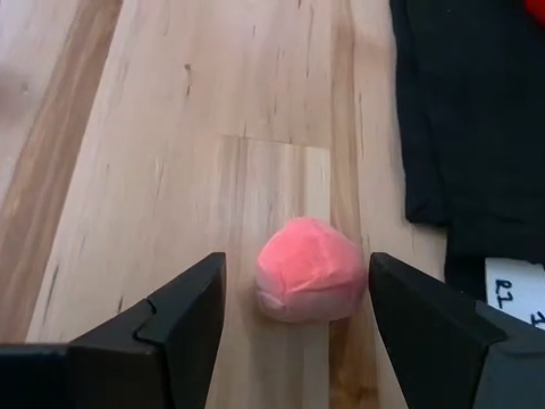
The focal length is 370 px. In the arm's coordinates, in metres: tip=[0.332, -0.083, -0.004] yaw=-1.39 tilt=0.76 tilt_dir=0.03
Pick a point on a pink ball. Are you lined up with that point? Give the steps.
Pink ball: pixel (312, 273)
Going straight down, the gripper lands at: (305, 272)
Offset right in the picture ≈ -0.002 m
Offset up in the picture ≈ -0.005 m
Picture right, in the arm's axes = (cos(yaw), sin(yaw)) = (cos(-1.39), sin(-1.39)) = (0.180, -0.984)
Picture up, in the arm's axes = (-sin(yaw), cos(yaw)) = (0.984, 0.180)
Move = offset right · picture right + offset up · picture up = -0.002 · (0.180, -0.984) + (-0.005) · (0.984, 0.180) = (-0.005, 0.001) m
New position = tip + move = (0.332, -0.083) + (-0.005, 0.001) = (0.327, -0.082) m
Length of the move = √((-0.005)² + 0.001²) = 0.005 m
Lined up (within 0.02 m)? 0.005 < 0.02, so yes
